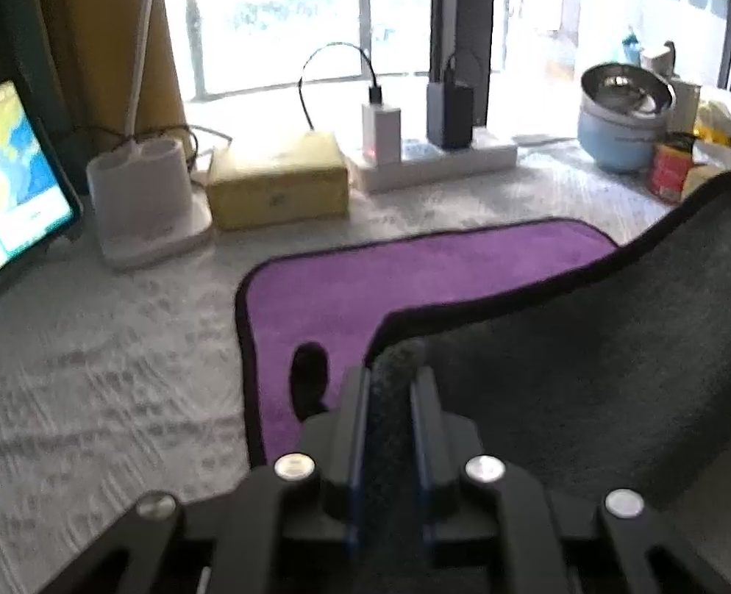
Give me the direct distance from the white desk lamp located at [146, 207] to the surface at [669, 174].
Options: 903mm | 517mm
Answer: 517mm
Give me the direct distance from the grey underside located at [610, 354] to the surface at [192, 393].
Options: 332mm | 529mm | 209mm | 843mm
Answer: 209mm
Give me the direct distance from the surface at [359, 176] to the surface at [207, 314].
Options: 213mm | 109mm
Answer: 213mm
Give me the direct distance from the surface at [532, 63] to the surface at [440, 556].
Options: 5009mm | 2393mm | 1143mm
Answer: 2393mm
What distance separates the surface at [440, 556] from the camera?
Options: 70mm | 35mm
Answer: 70mm
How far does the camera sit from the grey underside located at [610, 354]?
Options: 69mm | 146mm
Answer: 146mm
